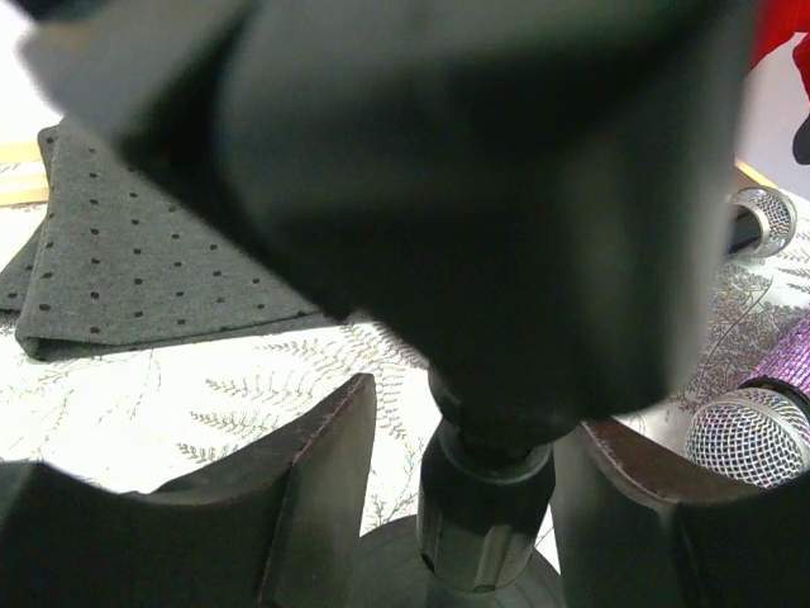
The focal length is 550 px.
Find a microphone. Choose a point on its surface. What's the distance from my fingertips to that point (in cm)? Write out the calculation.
Where the fingertips would meet: pixel (459, 378), depth ≈ 14.9 cm
Microphone: pixel (765, 221), depth ≈ 36.2 cm
Ahead = object depth - fingertip depth = 36.2 - 14.9 = 21.3 cm
Right of the fingertips ≈ 20.2 cm
Down from the fingertips ≈ -7.8 cm
Distance = √(ahead² + right² + down²) = √(21.3² + 20.2² + (-7.8)²) = 30.4 cm
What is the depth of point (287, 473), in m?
0.078
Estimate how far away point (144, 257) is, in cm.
30.3
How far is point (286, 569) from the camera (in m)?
0.071
